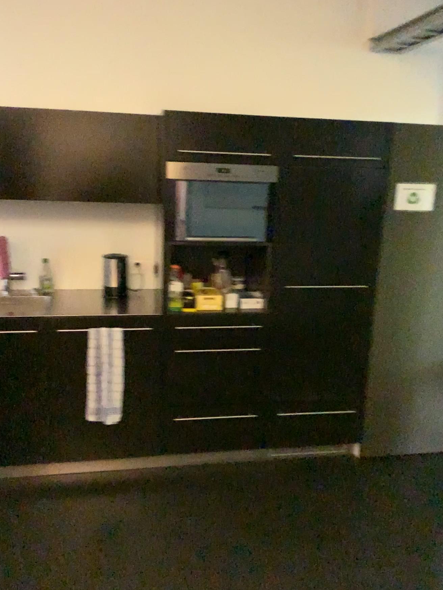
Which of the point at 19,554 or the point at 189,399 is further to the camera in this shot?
the point at 189,399

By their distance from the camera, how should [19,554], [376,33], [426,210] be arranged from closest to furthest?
[19,554], [426,210], [376,33]

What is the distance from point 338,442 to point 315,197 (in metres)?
1.42

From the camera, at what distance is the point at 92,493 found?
106 inches

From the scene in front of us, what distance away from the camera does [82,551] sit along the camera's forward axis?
89.7 inches

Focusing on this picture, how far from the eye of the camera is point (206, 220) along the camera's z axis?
266cm

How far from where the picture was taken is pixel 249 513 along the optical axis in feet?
8.49

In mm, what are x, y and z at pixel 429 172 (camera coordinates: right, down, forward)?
(1095, -646, 2814)

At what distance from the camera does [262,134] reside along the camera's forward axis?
262 centimetres

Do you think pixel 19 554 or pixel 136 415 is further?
pixel 136 415

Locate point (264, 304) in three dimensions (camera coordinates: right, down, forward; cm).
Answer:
(23, 5, 284)

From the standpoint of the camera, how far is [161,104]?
306 cm

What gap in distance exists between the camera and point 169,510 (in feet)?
8.47

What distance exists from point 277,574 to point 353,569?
12.8 inches

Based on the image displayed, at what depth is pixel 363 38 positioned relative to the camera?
3206 mm

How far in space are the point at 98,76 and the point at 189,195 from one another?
0.95 m

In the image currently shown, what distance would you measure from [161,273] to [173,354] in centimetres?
43

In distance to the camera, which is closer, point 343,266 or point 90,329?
point 90,329

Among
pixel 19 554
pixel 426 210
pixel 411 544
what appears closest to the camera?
pixel 19 554

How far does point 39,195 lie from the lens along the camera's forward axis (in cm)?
273

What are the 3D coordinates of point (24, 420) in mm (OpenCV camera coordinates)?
(-991, 631, 2708)

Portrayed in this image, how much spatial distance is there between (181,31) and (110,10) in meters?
0.39

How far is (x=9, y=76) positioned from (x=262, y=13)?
1.45 metres
